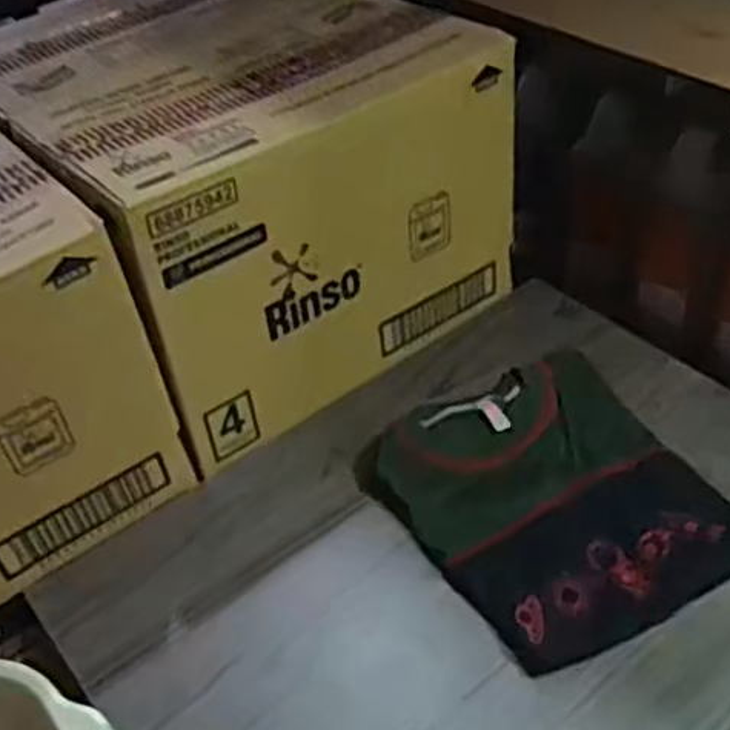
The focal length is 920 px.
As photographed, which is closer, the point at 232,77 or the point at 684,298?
the point at 232,77

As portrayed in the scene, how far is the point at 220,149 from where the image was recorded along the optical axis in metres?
0.71

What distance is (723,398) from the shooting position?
0.84m

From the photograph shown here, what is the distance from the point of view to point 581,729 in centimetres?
63.7

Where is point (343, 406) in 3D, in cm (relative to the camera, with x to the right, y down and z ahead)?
(-2.1, 4.0, 89.2)

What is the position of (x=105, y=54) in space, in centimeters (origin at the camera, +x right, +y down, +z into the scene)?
(-24.3, -29.1, 86.9)

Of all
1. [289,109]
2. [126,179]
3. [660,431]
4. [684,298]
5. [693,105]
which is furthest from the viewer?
[684,298]

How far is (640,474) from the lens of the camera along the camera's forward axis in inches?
29.29

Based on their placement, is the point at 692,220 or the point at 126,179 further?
the point at 692,220

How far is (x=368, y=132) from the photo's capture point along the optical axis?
74.4 cm

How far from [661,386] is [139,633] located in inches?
20.24

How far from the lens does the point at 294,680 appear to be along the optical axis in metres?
0.69

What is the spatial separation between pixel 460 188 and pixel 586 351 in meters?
0.20

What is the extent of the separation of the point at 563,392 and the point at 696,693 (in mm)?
294

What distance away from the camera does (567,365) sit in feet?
2.93

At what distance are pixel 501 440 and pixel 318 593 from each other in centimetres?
20.9

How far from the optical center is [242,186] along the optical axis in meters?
0.70

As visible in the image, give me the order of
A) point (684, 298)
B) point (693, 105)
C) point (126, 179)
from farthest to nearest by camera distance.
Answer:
1. point (684, 298)
2. point (693, 105)
3. point (126, 179)

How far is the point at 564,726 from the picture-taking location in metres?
0.64

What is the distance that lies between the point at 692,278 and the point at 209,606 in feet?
2.30

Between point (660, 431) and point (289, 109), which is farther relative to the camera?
point (660, 431)

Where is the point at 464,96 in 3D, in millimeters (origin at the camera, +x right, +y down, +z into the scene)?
(85, -229, 787)

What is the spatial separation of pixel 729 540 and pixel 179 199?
0.49 metres
